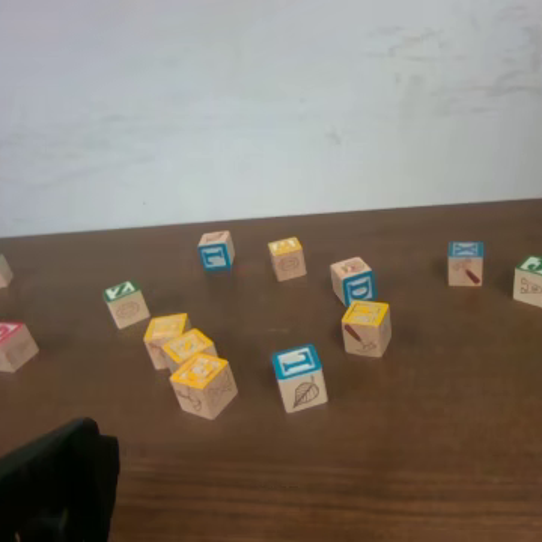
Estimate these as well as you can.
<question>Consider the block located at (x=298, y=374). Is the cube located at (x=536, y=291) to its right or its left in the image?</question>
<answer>right</answer>
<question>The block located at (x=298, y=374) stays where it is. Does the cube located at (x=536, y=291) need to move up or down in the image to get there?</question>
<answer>down</answer>
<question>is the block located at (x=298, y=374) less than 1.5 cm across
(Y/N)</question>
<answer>N</answer>
